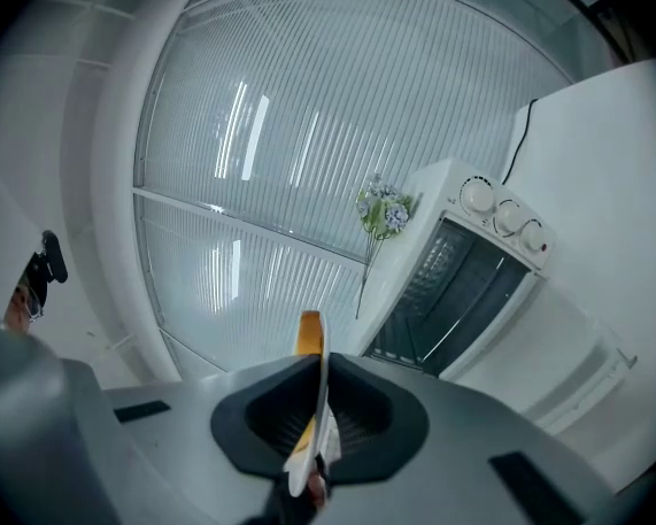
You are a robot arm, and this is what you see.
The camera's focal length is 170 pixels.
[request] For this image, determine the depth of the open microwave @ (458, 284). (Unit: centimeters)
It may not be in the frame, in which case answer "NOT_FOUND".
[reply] Roughly 40.9 centimeters from the viewpoint.
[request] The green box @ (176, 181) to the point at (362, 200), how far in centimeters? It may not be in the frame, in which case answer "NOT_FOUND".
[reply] NOT_FOUND
